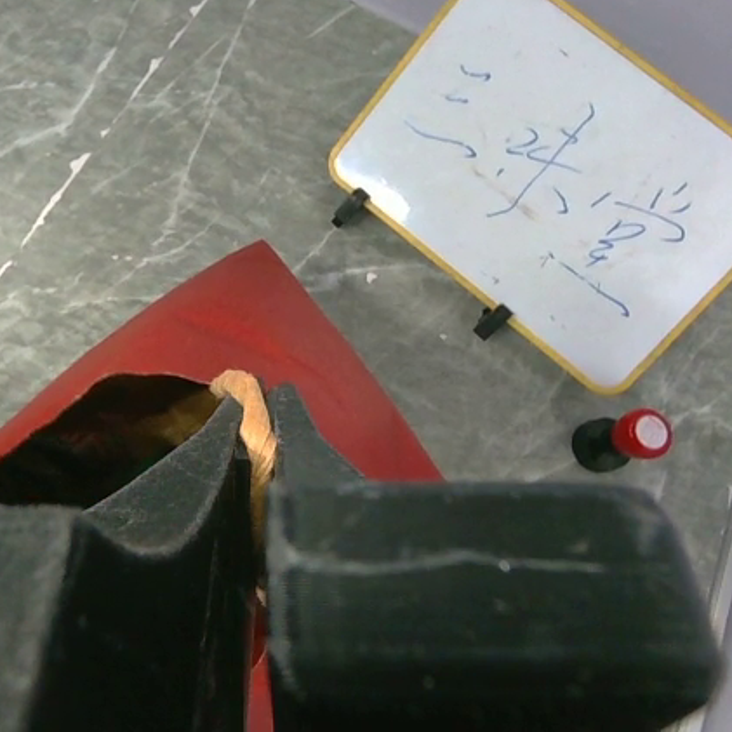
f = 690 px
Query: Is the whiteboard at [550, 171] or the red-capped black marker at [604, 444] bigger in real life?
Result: The whiteboard
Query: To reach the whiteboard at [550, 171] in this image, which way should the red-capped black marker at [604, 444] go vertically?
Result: Up
